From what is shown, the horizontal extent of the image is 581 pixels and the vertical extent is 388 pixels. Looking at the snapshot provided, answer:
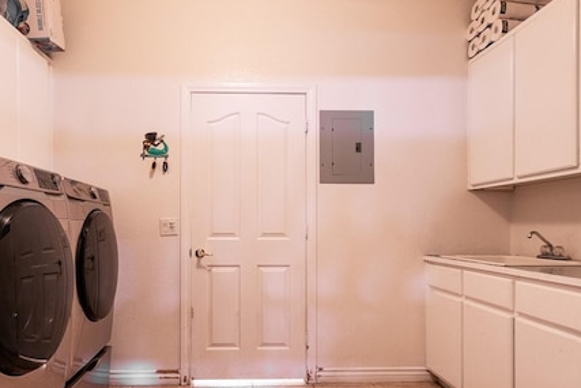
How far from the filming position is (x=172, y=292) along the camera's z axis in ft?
7.56

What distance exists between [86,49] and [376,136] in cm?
211

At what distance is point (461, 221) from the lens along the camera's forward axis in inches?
105

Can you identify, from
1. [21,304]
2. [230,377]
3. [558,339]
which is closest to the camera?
[21,304]

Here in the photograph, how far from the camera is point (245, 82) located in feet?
8.24

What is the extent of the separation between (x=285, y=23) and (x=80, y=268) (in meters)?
2.08

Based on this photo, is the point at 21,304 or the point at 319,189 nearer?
the point at 21,304

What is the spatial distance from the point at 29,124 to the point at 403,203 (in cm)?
252

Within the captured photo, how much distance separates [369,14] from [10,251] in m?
2.63

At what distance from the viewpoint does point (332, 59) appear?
8.62 ft

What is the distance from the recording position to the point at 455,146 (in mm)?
2719

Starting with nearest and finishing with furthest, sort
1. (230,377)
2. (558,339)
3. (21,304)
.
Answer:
(21,304) < (558,339) < (230,377)

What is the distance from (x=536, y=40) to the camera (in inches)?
85.1

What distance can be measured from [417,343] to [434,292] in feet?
1.36

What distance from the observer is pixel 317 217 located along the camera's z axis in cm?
251

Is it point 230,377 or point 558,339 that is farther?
point 230,377

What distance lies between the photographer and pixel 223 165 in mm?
2448

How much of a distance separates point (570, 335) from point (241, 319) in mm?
1717

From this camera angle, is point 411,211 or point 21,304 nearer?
point 21,304

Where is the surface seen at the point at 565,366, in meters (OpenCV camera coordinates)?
(1.08, 0.69, 1.48)

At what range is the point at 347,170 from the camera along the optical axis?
2569 millimetres

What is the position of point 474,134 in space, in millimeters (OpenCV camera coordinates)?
(1252, -399, 2676)

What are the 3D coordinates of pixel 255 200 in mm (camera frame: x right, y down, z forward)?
(-264, 55, 2456)
